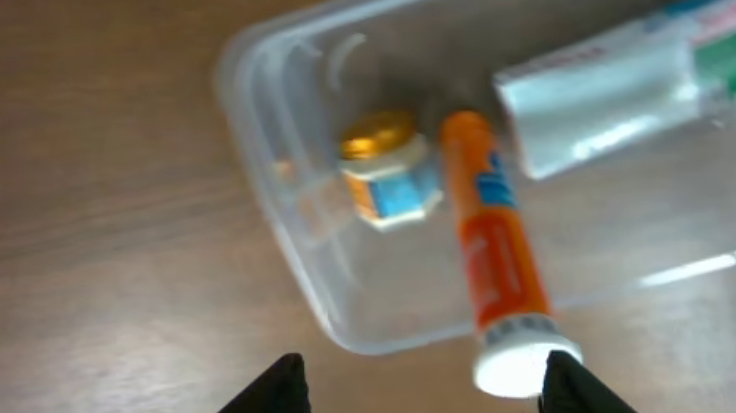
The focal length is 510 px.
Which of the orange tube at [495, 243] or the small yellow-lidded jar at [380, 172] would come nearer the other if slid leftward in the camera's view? the orange tube
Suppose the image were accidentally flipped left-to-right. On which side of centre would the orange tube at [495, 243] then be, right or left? left
